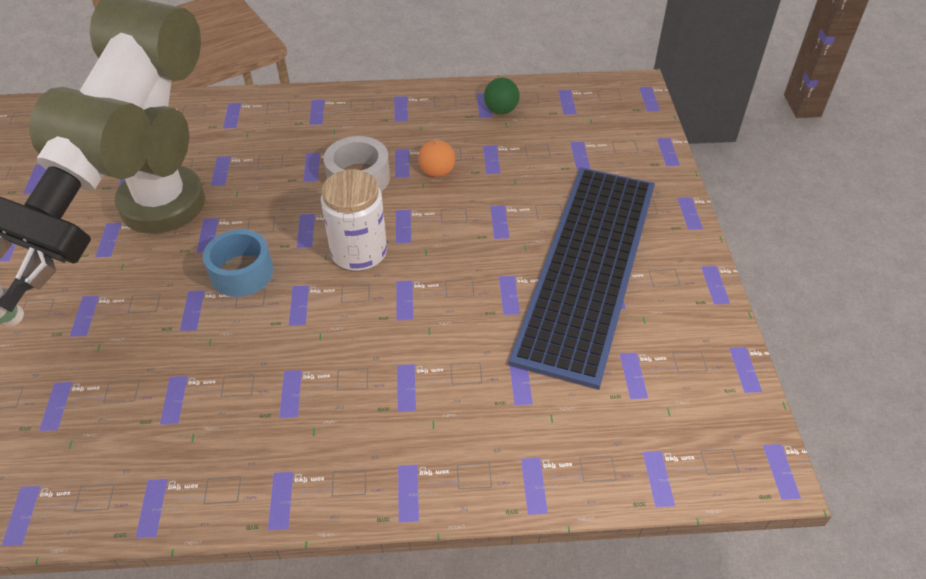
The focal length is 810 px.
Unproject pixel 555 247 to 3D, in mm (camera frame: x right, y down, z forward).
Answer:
(146, -66, 1267)

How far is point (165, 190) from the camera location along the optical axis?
1288 mm

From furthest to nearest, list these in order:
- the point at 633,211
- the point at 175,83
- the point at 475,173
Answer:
the point at 175,83 > the point at 475,173 > the point at 633,211

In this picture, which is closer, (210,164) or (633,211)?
(633,211)

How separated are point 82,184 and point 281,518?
1.768 ft

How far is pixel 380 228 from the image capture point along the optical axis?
1217mm

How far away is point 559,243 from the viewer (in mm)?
1268

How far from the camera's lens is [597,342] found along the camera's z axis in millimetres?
1140

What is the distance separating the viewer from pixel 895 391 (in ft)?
6.914

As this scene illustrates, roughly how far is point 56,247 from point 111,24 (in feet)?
1.153

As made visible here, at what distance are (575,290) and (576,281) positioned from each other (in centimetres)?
1.8

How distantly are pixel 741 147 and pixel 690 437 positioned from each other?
6.385 feet

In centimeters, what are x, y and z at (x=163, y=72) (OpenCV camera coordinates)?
(-43.5, -31.6, 117.6)

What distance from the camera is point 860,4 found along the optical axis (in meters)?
2.537

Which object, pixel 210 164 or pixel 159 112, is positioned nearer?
pixel 159 112

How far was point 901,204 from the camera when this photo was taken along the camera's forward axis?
257.3 cm

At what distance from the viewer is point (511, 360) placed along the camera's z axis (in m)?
1.125
